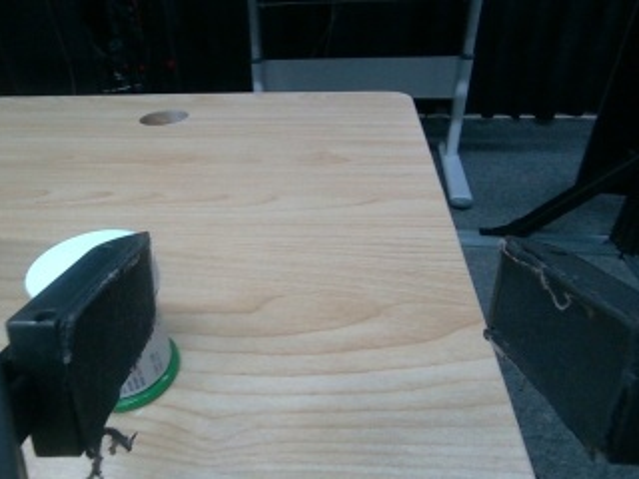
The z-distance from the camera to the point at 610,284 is 75 millimetres.
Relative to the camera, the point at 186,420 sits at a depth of 151 millimetres.
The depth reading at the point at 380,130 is 387 millimetres.
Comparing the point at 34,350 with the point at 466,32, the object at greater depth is the point at 466,32.
